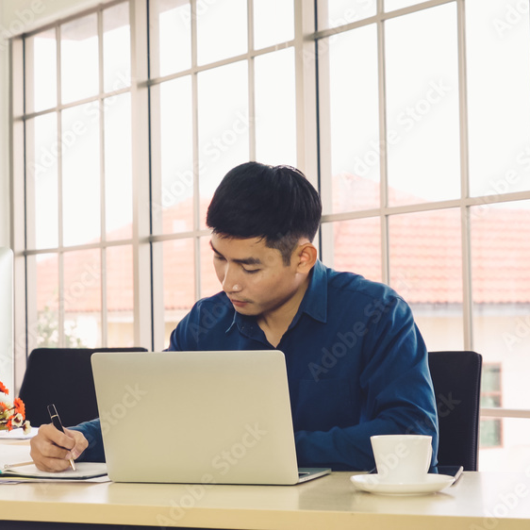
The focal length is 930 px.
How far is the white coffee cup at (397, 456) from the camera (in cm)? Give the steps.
Edges: (372, 450), (433, 450)
Real size ≈ 9.2 cm
Apparent size = 433 - 372 = 61 px
Depth = focal length · real size / apparent size = 930 · 9.2 / 61 = 140.3 cm
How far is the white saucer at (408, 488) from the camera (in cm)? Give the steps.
Edges: (351, 483), (454, 482)
Real size ≈ 15.3 cm
Apparent size = √((454 - 351)² + (483 - 482)²) = 103 px
Depth = focal length · real size / apparent size = 930 · 15.3 / 103 = 138.1 cm
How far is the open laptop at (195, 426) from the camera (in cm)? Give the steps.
Edges: (106, 468), (329, 470)
Real size ≈ 35.6 cm
Apparent size = √((329 - 106)² + (470 - 468)²) = 223 px
Depth = focal length · real size / apparent size = 930 · 35.6 / 223 = 148.5 cm
